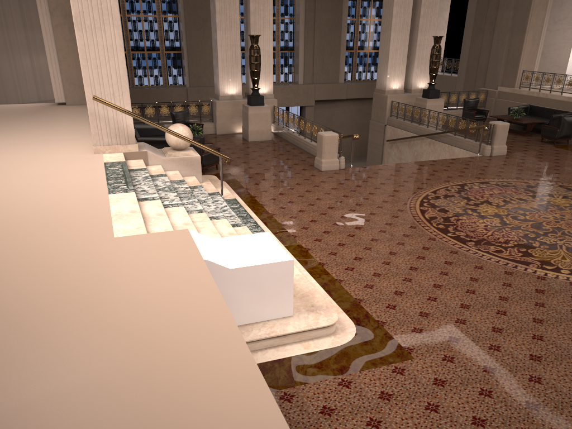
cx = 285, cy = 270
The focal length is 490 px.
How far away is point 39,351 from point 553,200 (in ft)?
30.9

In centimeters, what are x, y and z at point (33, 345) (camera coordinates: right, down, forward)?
(-172, 51, 335)

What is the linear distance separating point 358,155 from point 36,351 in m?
23.6

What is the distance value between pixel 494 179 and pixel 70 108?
10916 mm

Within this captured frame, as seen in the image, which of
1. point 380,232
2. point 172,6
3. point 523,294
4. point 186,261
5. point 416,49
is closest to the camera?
point 186,261

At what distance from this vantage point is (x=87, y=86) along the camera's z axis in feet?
26.3

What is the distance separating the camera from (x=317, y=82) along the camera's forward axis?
22.7m

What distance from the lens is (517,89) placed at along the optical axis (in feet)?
56.9

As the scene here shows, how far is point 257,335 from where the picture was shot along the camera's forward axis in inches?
195

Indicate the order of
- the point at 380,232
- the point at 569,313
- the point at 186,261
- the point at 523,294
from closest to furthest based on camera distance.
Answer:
the point at 186,261, the point at 569,313, the point at 523,294, the point at 380,232

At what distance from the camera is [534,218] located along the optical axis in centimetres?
859

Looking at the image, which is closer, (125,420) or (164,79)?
(125,420)

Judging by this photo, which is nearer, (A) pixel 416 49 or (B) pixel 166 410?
(B) pixel 166 410

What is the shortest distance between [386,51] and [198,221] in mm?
12699

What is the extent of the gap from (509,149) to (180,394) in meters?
13.2

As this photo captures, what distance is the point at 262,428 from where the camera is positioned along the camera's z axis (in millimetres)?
2672

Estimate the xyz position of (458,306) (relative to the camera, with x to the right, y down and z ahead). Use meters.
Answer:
(2.04, 0.42, 5.81)

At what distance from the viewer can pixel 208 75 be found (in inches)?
825

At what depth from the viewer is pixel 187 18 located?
64.9 ft

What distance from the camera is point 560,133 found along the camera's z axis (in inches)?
547

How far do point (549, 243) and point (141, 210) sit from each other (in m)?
6.05

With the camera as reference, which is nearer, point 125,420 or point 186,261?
point 125,420

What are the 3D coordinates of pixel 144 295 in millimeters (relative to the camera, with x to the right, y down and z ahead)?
(-1144, 201, 3990)
